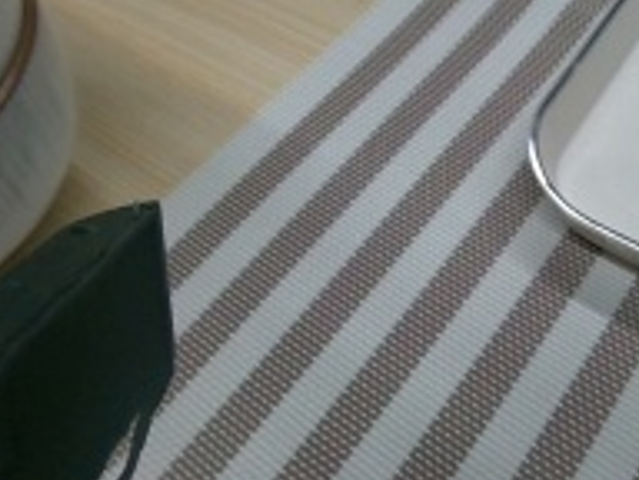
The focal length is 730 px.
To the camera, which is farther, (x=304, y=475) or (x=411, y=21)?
(x=411, y=21)

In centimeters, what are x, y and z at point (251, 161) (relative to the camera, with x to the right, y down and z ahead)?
(-2.0, -2.5, 23.0)

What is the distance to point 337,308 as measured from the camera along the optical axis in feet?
0.648

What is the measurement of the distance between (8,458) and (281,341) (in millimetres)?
131

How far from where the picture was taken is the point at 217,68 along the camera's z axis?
0.832 ft

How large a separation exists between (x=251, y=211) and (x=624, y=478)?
4.86 inches

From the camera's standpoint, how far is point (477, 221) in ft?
0.667

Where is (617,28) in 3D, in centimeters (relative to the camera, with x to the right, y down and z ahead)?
(9.3, -6.6, 21.3)

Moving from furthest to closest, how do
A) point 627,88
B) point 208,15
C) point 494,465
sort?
point 208,15
point 627,88
point 494,465

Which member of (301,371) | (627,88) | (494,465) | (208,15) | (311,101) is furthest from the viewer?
(208,15)

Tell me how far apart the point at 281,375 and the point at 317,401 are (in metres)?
0.012

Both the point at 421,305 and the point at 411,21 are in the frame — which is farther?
the point at 411,21

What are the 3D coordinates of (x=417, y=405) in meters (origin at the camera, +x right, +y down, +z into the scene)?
(0.025, 0.040, 0.180)

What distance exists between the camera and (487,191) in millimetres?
208

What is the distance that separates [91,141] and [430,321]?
12.9 cm

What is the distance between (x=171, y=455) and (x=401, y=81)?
0.431 ft

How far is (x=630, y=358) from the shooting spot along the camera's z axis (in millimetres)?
175

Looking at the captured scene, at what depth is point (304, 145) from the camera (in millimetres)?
229

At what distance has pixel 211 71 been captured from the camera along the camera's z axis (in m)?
0.254

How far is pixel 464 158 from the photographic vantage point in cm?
21.6

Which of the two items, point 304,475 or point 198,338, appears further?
point 198,338

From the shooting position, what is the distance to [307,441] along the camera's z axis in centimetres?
18.0

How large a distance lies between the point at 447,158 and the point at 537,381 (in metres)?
0.074
